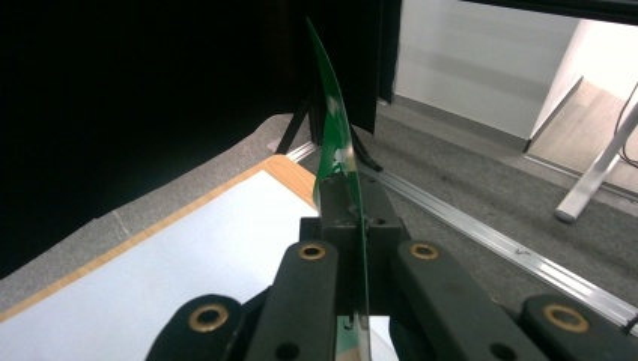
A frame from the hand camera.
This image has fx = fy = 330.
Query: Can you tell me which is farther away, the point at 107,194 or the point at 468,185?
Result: point at 468,185
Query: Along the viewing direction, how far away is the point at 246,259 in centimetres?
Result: 45.9
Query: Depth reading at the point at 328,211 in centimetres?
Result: 9.0
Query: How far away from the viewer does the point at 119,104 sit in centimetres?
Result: 105.6
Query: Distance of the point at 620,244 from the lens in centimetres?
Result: 114.3
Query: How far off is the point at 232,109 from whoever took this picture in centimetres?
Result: 139.4
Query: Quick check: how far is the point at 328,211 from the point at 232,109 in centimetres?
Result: 139.1
